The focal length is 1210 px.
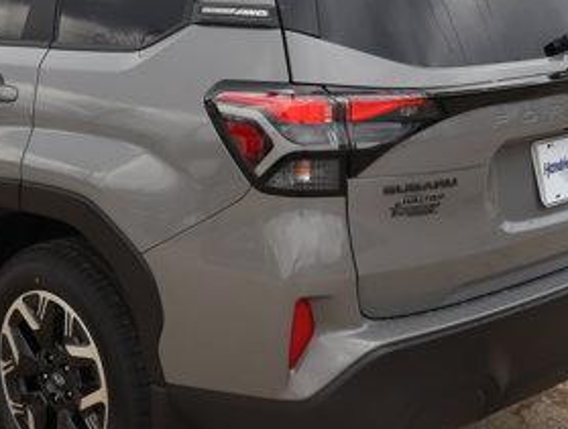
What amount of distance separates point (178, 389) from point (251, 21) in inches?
35.8

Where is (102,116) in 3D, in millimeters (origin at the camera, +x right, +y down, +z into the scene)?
(-458, -246, 3023)

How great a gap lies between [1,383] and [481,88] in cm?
163

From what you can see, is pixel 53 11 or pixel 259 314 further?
pixel 53 11

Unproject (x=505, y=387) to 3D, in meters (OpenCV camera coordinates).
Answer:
(0.53, 0.41, 3.03)

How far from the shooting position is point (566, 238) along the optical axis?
10.5 feet

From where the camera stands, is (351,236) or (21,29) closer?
(351,236)

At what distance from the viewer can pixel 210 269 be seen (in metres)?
2.82

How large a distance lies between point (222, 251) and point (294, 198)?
0.22 metres

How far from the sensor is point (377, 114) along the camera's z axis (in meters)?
2.73

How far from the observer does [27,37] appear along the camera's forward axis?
10.9 ft

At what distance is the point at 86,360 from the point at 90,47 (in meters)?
0.83

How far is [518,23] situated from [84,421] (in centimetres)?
156

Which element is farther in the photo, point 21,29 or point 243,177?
point 21,29

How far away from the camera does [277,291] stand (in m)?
2.75

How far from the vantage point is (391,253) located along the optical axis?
2.79 metres

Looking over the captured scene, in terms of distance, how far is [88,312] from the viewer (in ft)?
10.2

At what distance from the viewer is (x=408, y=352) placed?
2796mm

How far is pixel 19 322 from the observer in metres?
3.38

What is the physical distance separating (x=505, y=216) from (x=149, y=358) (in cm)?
94

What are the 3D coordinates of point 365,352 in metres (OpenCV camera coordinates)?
(0.18, 0.31, 2.76)
